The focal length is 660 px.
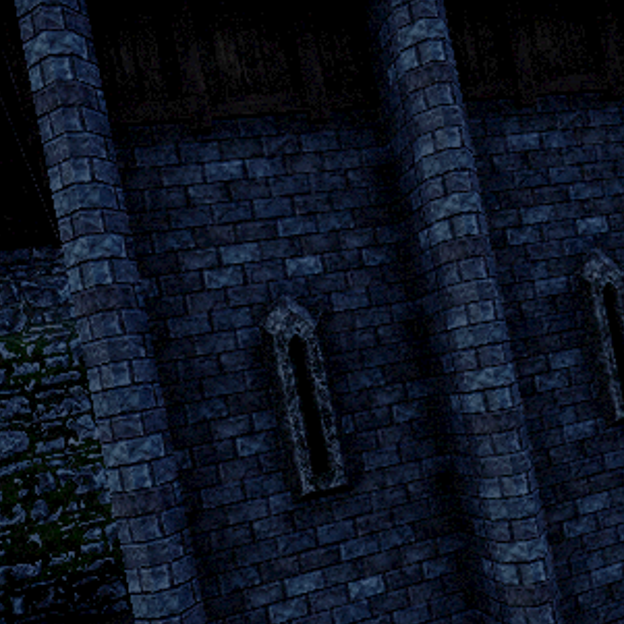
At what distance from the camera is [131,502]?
4.68 m

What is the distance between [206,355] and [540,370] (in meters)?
3.33

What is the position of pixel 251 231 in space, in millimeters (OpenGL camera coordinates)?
(-542, 691, -6102)

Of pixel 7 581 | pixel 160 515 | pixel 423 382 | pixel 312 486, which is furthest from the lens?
pixel 7 581

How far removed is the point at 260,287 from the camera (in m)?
6.04

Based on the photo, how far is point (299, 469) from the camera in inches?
226

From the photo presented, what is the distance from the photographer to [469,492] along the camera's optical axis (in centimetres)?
584

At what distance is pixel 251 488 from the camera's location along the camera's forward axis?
5.71m

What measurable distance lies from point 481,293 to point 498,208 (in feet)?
4.91

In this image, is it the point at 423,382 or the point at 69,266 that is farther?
the point at 423,382

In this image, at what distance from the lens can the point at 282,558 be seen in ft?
18.6

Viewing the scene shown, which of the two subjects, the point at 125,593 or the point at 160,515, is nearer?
the point at 160,515

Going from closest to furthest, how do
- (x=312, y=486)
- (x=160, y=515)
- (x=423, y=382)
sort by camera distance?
(x=160, y=515)
(x=312, y=486)
(x=423, y=382)

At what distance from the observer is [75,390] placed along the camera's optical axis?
12280 millimetres

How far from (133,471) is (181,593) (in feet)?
3.17

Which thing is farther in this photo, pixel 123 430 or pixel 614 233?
pixel 614 233

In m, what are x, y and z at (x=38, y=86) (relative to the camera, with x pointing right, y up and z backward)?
(-2.00, 1.62, -5.12)

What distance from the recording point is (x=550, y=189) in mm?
7003

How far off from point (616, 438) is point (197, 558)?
14.5ft

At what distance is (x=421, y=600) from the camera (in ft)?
19.4

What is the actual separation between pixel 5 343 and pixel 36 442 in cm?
189

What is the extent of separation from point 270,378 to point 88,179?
2.19 meters

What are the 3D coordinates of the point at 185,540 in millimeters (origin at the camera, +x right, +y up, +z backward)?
(-955, -1729, -4832)
